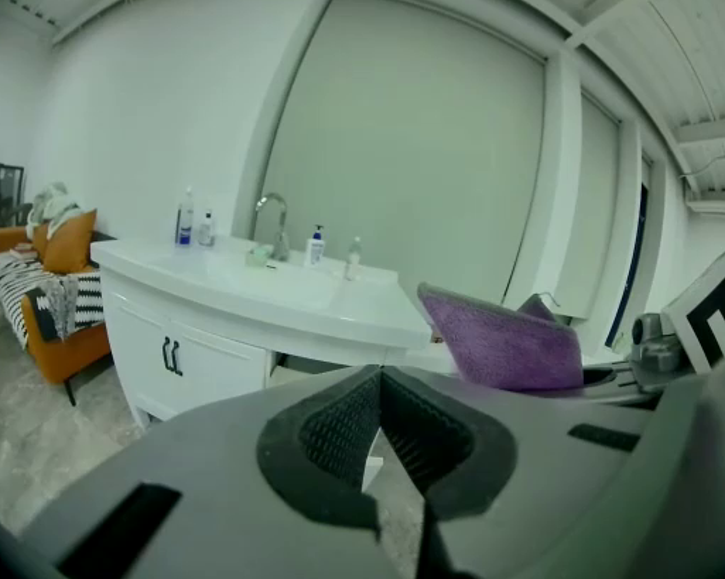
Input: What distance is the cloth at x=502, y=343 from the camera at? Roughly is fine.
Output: 13 centimeters.
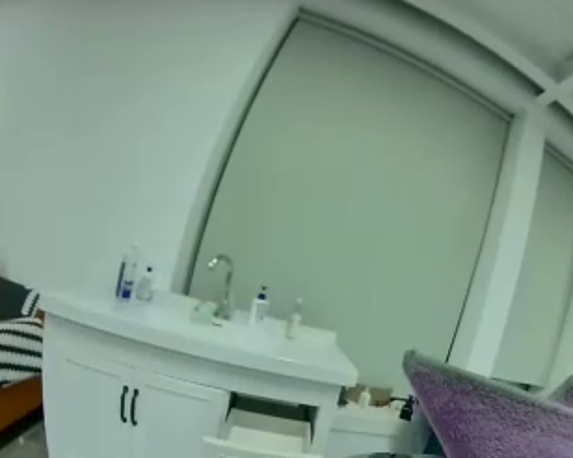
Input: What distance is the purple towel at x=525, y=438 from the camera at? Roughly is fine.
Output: 7 centimeters.
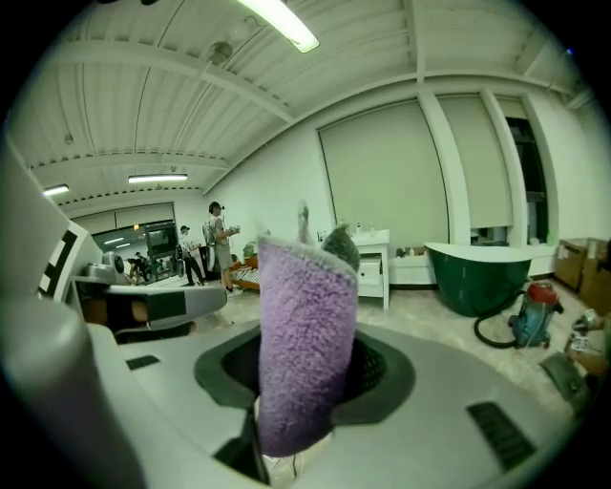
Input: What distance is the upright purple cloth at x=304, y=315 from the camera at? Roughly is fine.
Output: 7 centimeters.
